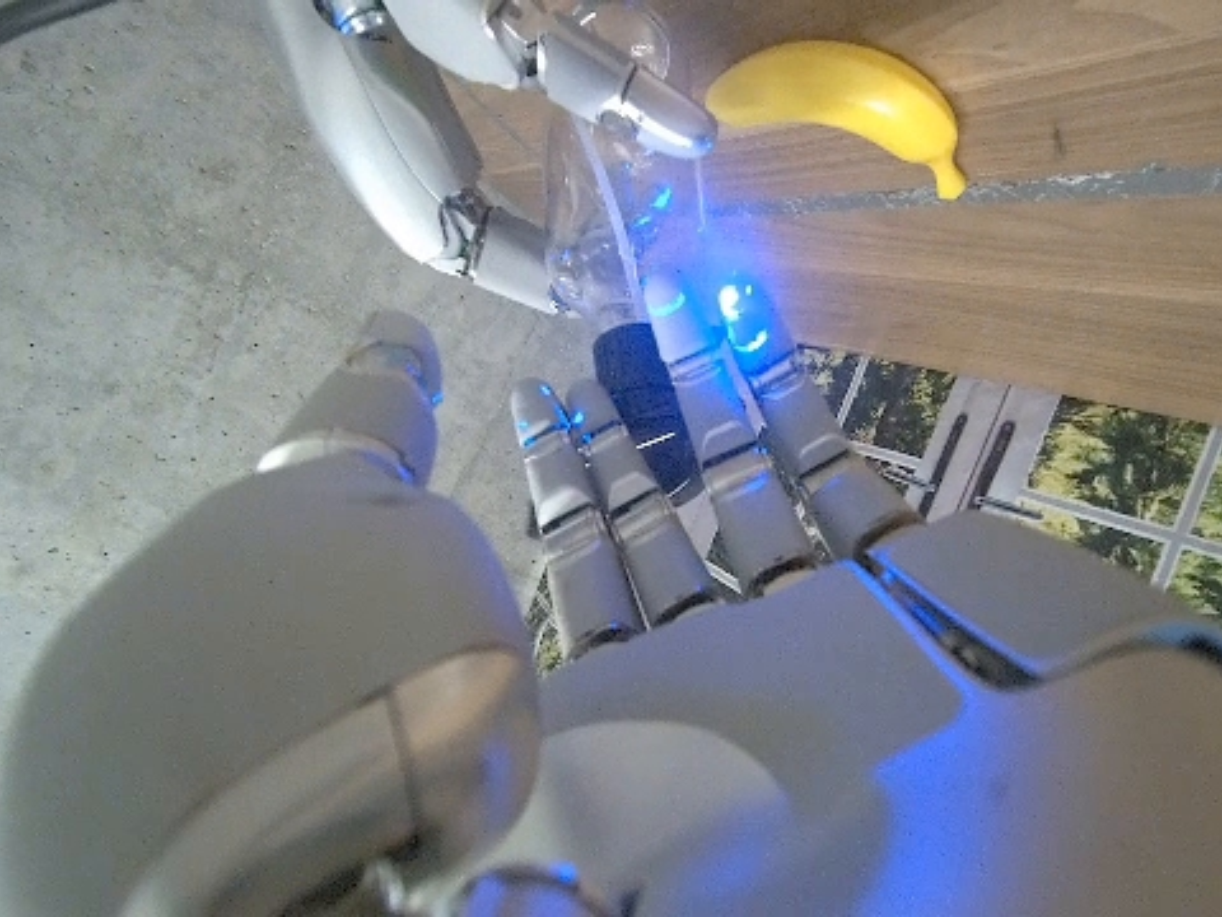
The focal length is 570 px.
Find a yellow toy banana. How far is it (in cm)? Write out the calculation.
Location: (841, 103)
Edges: (735, 65), (957, 139)
Size in pixels = √((957 - 735)² + (139 - 65)²) = 234 px
Actual size ≈ 13.0 cm
Distance from the camera = focal length × actual size / size in pixels = 570 × 13.0 / 234 = 31.7 cm
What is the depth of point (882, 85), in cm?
29.0
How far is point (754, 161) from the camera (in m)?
0.443
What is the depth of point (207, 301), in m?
0.671
